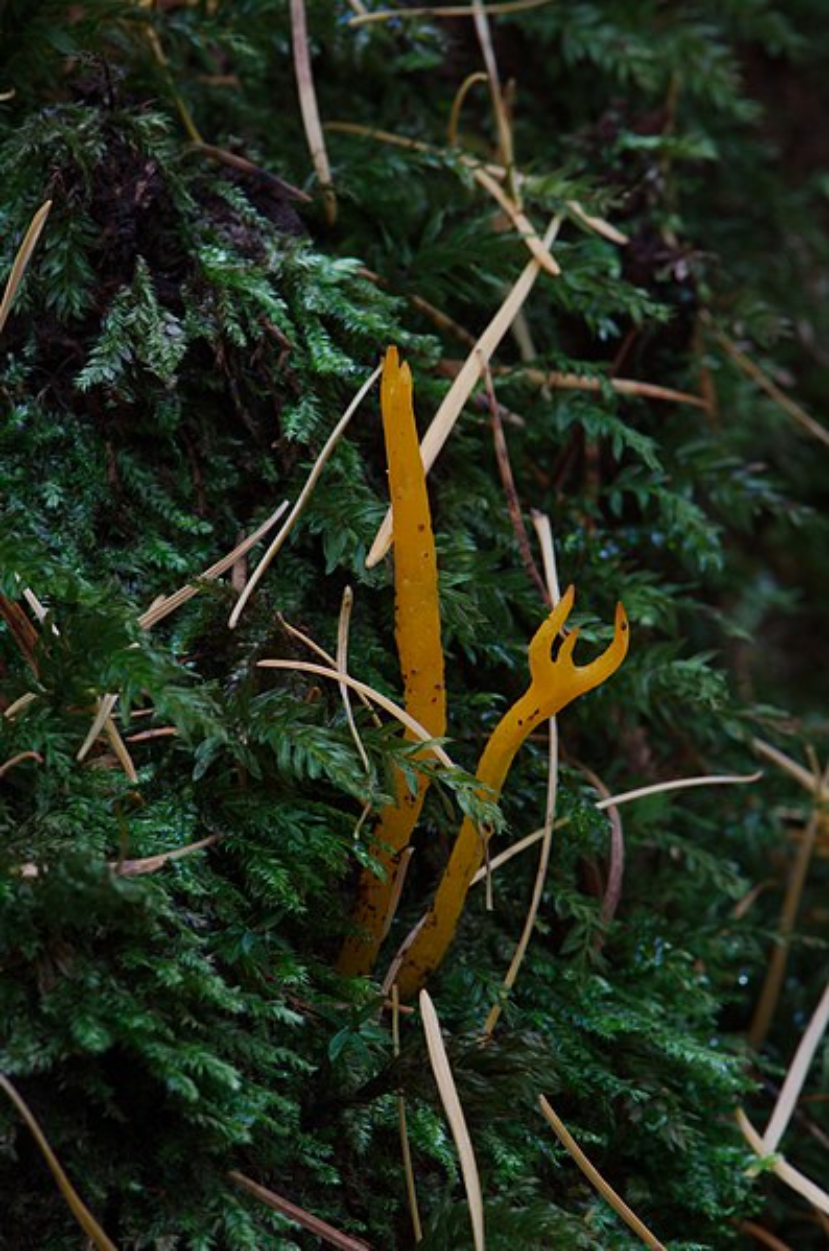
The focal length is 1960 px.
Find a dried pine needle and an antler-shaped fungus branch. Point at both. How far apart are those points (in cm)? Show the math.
Dried pine needle: pixel (552, 798), depth ≈ 16.4 cm
Antler-shaped fungus branch: pixel (498, 767), depth ≈ 15.1 cm
Gap across the image ≈ 0.6 cm
Depth gap = 16.4 - 15.1 = 1.3 cm
Total distance = √(gap across the image² + depth gap²) = √(0.6² + 1.3²) = 1.4 cm
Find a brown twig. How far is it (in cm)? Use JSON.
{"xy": [512, 487], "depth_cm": 17.6}
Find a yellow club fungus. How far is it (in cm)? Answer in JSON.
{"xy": [408, 648], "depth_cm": 15.0}
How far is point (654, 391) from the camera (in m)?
0.196
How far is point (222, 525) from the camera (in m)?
0.167
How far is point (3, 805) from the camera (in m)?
0.146
